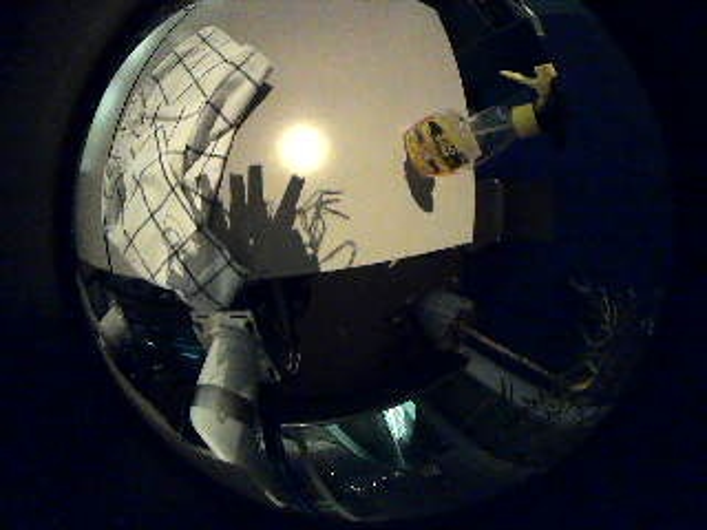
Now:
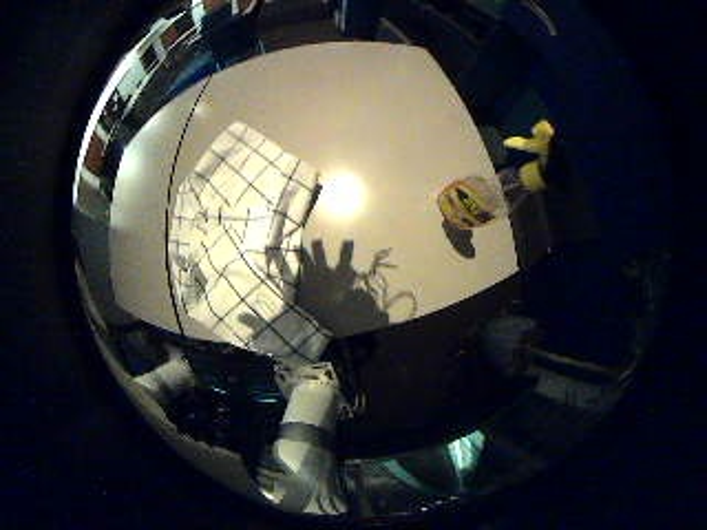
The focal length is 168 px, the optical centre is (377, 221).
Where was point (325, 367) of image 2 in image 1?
[246, 317]
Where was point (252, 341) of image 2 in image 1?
[158, 272]
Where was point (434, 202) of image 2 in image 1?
[401, 139]
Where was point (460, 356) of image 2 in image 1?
[395, 322]
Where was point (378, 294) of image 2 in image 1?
[312, 229]
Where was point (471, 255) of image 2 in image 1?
[429, 208]
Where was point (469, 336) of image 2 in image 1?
[406, 304]
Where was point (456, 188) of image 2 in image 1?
[429, 122]
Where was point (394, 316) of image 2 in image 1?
[329, 263]
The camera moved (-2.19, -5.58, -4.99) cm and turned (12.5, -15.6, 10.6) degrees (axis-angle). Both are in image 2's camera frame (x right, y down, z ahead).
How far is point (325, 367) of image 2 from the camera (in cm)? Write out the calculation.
Same point in image 1: (246, 317)
Lens distortion: too large to triangulate
Depth ≈ 26.3 cm
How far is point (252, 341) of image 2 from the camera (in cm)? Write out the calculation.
Same point in image 1: (158, 272)
Lens distortion: too large to triangulate
Depth ≈ 18.7 cm
